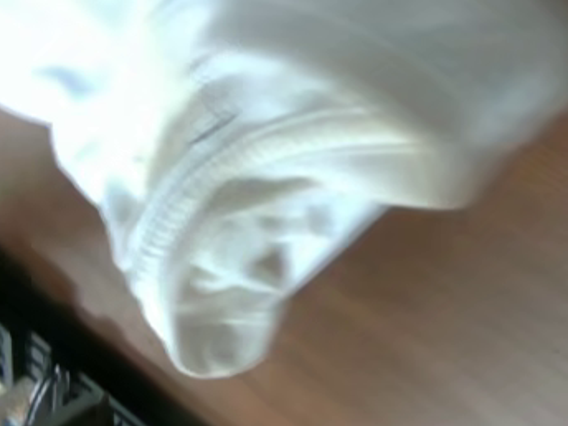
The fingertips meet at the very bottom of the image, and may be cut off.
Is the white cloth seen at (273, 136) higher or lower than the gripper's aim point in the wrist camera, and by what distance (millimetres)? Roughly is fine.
up by 33
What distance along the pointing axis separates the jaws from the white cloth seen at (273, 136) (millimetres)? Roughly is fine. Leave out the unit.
70
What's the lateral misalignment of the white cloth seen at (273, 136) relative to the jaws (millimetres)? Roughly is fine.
left by 19
